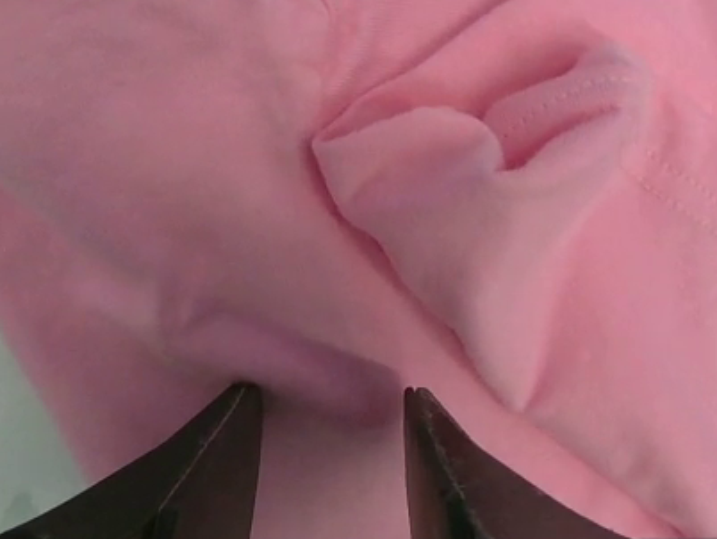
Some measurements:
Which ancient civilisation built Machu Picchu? the Inca
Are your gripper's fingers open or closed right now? The gripper's fingers are open, with a gap between them.
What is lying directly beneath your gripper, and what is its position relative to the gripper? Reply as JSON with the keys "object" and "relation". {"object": "pink fabric", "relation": "under the gripper"}
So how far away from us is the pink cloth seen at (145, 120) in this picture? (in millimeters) roughly 138 mm
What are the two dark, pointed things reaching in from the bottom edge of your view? your gripper's fingers
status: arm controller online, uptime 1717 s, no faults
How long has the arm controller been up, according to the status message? The arm controller has been up for 1717 s.
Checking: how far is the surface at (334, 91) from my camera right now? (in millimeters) roughly 149 mm
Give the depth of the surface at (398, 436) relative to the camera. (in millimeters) roughly 167 mm
